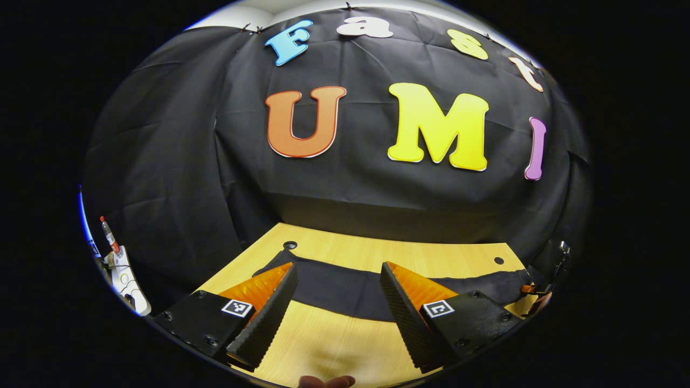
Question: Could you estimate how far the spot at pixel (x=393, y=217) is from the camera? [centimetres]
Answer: Its depth is about 58.2 cm.

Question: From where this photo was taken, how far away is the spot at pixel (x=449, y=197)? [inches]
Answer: The camera is 19.5 in from the spot at pixel (x=449, y=197).

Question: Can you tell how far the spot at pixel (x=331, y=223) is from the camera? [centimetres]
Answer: Around 68.3 cm.

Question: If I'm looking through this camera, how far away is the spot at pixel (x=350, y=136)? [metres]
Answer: About 0.518 m from the camera.

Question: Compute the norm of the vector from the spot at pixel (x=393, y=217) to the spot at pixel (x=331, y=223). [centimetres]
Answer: I get 24.9 cm.

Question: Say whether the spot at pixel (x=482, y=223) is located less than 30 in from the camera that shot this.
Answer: Yes

